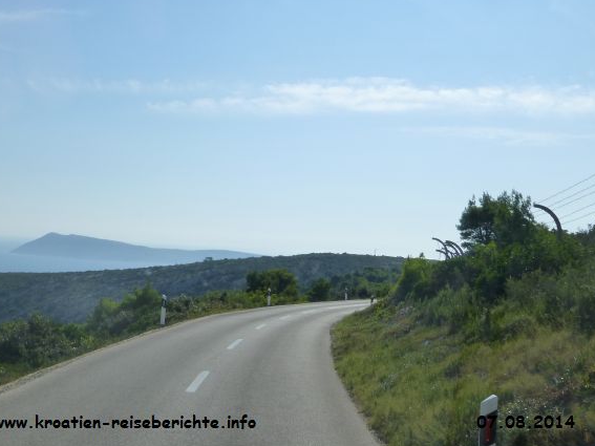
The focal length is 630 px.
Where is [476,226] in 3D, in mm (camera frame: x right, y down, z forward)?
(7650, 137, 27197)

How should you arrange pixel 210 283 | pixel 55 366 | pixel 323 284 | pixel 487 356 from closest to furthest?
pixel 487 356 < pixel 55 366 < pixel 323 284 < pixel 210 283

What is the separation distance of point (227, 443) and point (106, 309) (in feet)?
95.9

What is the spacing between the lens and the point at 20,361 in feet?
53.5

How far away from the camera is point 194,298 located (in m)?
32.9

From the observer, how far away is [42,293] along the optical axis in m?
55.6

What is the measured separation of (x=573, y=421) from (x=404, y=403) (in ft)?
10.7

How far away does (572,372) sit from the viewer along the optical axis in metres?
7.11

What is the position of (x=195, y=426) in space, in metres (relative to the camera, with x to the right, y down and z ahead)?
(-1.26, 2.52, 7.74)

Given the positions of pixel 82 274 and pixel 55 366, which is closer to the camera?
pixel 55 366

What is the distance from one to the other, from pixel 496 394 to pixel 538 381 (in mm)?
501

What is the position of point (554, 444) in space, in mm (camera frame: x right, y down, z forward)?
(2296, 1982, 5723)

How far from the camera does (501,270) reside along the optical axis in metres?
14.8

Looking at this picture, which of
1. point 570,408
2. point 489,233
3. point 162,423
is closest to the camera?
point 570,408

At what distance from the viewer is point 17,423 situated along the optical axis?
7.61 metres

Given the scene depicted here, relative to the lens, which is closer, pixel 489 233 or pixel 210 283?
pixel 489 233

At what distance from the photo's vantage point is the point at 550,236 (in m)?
14.8

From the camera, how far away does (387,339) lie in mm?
16488

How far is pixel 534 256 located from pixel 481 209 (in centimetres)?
1283

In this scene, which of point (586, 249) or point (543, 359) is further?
point (586, 249)

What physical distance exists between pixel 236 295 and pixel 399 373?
26.8 metres

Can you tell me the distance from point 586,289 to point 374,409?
3.72 meters

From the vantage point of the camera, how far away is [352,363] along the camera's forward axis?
13858mm
